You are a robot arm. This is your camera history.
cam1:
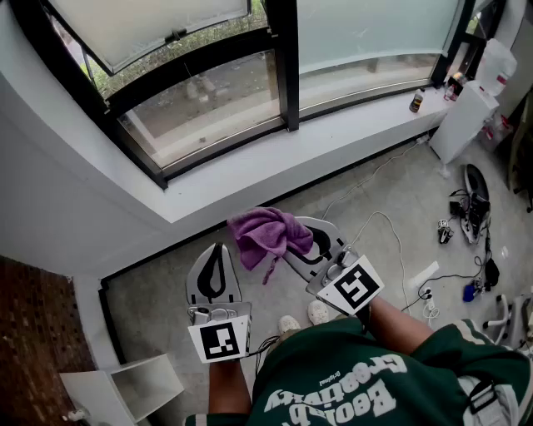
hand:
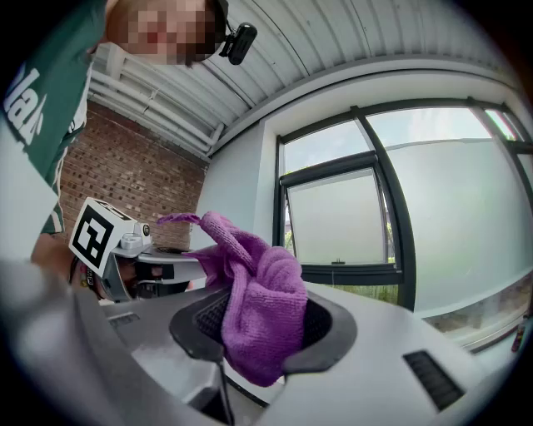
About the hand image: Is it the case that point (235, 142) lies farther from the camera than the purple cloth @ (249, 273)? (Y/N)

Y

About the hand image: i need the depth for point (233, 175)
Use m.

1.208m

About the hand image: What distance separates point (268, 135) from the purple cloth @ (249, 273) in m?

1.419m

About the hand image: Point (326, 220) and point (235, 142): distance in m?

1.436m

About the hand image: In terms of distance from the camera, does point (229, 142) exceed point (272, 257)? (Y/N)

Y

